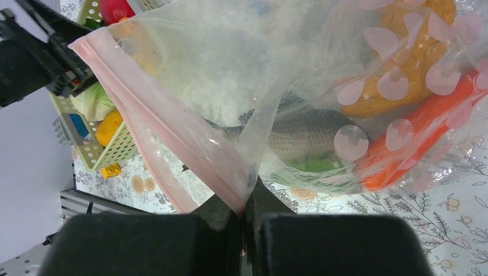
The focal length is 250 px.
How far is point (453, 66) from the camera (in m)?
0.236
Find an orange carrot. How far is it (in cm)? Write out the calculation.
Position in the image: (439, 106)
Endpoints: (361, 181), (474, 87)
Apparent span = √((474 − 361)² + (181 − 87)²) = 147 px
True span ≈ 13.5 cm
Depth = focal length × true span / apparent span = 250 × 13.5 / 147 = 23.0 cm
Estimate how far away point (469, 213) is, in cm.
25.4
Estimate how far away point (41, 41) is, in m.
0.270
